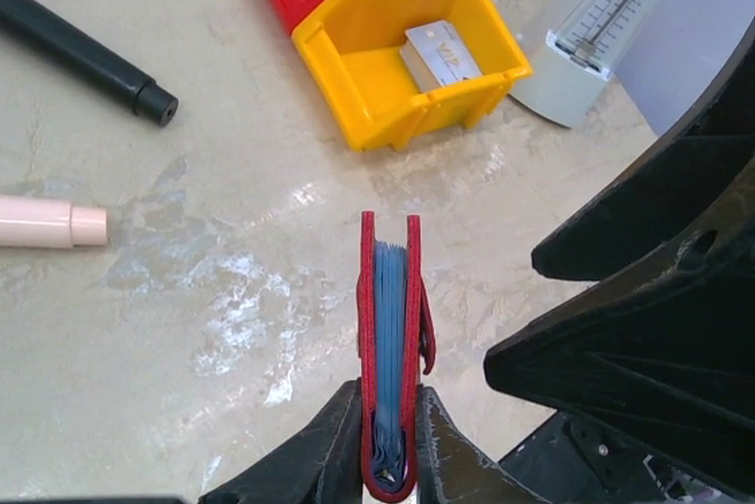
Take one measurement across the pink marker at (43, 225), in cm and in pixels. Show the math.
Real span ≈ 3.1 cm
Edge pixels: (43, 248), (44, 199)
Apparent span = √((44 − 43)² + (248 − 199)²) = 49 px
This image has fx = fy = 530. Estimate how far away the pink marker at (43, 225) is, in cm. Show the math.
Distance from the camera = focal length × real span / apparent span = 530 × 3.1 / 49 = 33.5 cm
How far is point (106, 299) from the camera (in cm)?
35.3
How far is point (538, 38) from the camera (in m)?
0.527
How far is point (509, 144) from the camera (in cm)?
54.7
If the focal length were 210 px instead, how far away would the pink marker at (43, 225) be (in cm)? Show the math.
Distance from the camera = focal length × real span / apparent span = 210 × 3.1 / 49 = 13.3 cm
